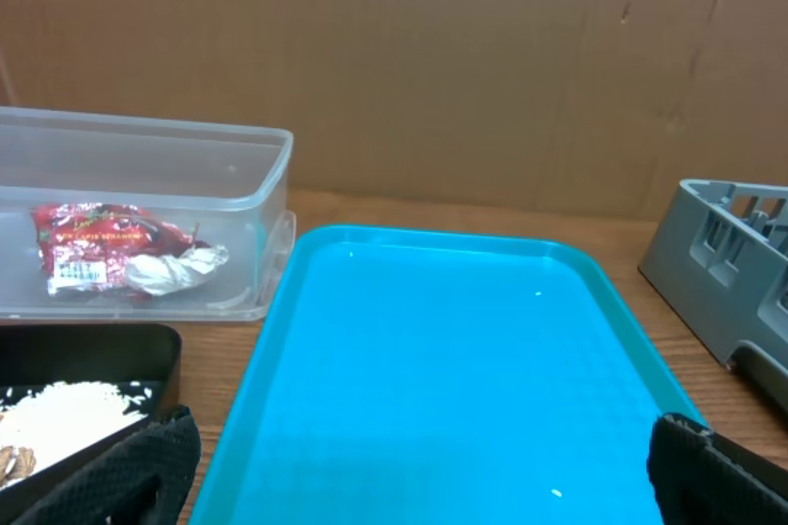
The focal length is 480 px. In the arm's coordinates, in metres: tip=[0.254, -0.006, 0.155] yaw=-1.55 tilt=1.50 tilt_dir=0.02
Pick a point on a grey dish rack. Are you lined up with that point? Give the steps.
Grey dish rack: at (779, 320)
Going straight down, the gripper lands: below the picture
Offset right in the picture ~ 0.278 m
Offset up in the picture ~ 0.217 m
Picture right, in the arm's axes = (cos(yaw), sin(yaw)) = (cos(-1.55), sin(-1.55)) = (0.021, -1.000)
Picture up, in the arm's axes = (-sin(yaw), cos(yaw)) = (1.000, 0.021)
Move = offset right * picture right + offset up * picture up = 0.278 * (0.021, -1.000) + 0.217 * (1.000, 0.021) = (0.223, -0.273) m
Goal = tip + move = (0.254, -0.006) + (0.223, -0.273) = (0.477, -0.279) m
Length of the move = sqrt(0.223**2 + (-0.273)**2) = 0.353 m
Lined up (within 0.02 m)? 0.353 >= 0.02, so no
